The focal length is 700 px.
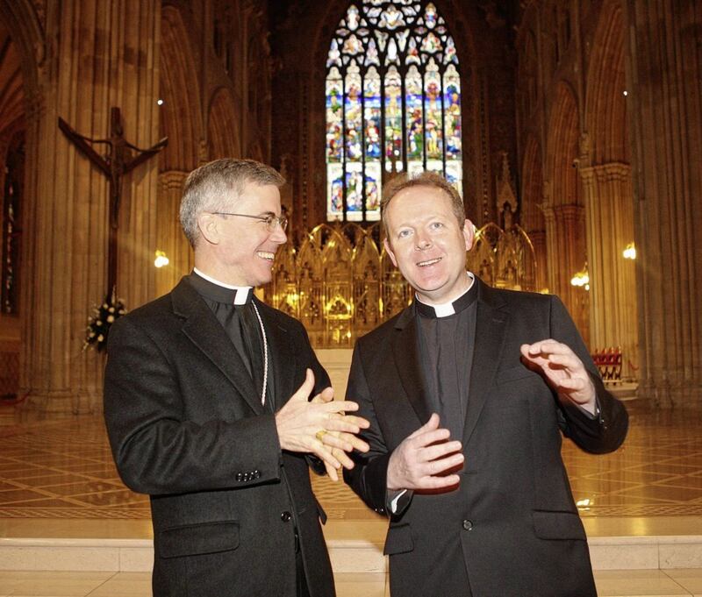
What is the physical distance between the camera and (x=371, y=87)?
23.5m

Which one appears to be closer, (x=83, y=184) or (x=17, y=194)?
(x=83, y=184)

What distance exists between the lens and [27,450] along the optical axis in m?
6.23

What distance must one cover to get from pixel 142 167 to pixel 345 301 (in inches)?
166

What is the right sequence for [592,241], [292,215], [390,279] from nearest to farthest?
[390,279], [592,241], [292,215]

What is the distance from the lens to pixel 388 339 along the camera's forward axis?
6.42 feet

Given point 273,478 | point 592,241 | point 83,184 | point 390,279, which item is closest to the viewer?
point 273,478

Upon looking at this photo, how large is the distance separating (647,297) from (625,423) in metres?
9.91

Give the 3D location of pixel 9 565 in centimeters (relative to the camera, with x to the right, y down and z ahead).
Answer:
(-160, 125, 326)

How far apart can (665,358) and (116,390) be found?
1024cm

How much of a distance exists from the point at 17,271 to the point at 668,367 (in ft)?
49.9

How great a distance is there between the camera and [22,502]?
410cm

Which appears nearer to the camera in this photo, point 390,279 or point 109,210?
point 109,210

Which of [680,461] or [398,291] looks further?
[398,291]

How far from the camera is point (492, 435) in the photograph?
1.70m

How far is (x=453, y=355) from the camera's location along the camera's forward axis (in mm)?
1909

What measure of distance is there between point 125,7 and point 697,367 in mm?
9897

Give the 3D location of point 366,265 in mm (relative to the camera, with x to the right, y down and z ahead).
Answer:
(278, -604, 12625)

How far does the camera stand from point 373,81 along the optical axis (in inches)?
929

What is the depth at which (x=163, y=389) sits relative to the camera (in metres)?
1.64

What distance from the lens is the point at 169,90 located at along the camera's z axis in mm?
15453

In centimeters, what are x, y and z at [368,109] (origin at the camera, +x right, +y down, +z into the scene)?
(60, -635, 2334)

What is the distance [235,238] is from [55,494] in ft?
10.4
